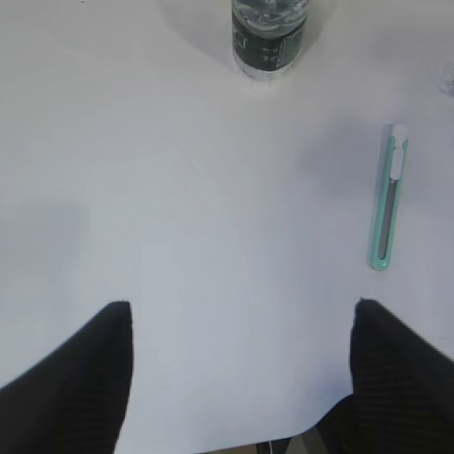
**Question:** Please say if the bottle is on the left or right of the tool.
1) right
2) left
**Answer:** 1) right

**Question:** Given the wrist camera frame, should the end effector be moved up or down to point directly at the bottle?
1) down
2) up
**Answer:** 2) up

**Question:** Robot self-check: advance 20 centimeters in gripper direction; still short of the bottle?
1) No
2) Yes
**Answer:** 2) Yes

